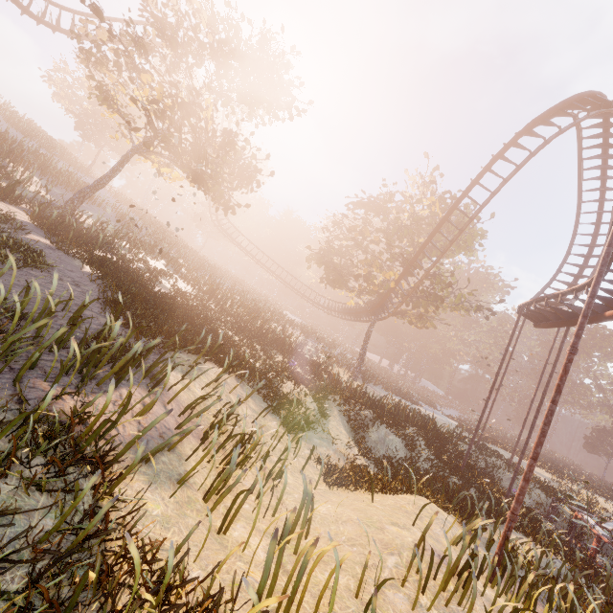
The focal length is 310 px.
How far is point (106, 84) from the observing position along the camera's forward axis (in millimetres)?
17609

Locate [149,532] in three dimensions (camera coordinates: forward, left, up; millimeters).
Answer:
(3473, 1774, -2556)

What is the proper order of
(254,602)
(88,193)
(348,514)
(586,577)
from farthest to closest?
(88,193), (586,577), (348,514), (254,602)

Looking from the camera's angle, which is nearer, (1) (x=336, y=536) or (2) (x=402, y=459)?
(1) (x=336, y=536)

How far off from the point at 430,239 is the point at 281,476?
19.3 metres

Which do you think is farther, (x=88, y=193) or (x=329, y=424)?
(x=88, y=193)

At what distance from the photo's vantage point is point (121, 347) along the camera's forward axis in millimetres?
6547

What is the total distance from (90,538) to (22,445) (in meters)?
1.36

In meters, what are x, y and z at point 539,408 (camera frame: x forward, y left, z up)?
(15.04, -11.44, -5.01)

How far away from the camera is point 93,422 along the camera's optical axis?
383 centimetres

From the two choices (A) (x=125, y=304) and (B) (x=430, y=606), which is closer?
(B) (x=430, y=606)

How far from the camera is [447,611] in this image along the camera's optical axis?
4.62 metres

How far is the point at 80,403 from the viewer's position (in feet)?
14.8

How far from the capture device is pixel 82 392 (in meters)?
4.77

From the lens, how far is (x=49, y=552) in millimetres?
2582

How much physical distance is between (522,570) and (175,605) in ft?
32.4

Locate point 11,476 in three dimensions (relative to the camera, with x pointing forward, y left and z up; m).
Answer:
(3.08, 2.96, -1.71)

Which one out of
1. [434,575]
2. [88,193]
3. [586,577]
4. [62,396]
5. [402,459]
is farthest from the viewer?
[88,193]

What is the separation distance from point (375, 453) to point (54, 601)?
12.8 metres

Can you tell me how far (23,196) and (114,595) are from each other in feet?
59.1

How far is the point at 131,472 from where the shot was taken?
386 cm

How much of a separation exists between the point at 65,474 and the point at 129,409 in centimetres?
180

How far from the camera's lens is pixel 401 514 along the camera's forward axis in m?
7.67
